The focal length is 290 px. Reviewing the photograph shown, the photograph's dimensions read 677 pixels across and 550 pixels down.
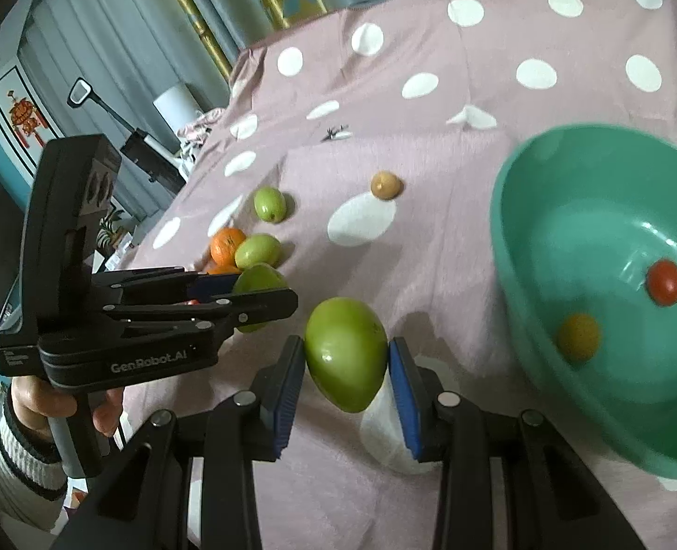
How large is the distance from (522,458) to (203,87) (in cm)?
147.8

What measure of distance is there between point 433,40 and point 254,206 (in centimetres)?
43.3

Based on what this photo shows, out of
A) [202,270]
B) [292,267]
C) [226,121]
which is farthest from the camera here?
[226,121]

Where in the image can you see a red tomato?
[665,283]

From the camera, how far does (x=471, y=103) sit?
31.3 centimetres

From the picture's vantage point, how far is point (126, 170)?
1624 mm

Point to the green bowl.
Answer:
[504, 229]

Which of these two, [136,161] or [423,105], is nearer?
[423,105]

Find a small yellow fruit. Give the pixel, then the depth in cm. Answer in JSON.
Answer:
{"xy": [579, 337], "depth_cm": 10.5}

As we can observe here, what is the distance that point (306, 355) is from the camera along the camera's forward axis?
116 mm

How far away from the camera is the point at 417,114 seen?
34.7 cm

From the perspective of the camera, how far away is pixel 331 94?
1.690 feet

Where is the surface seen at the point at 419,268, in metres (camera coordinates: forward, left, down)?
(0.189, -0.055, -0.004)

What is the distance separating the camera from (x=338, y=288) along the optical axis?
0.734 feet

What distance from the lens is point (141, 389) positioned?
226 mm

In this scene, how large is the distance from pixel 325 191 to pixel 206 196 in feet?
0.88

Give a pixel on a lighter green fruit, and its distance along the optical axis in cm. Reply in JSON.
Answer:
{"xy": [346, 365], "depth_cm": 10.5}

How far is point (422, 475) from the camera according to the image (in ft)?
0.32

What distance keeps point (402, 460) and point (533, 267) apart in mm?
134

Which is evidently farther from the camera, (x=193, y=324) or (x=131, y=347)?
(x=193, y=324)

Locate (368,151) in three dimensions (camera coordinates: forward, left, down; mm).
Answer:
(293, -32, -135)
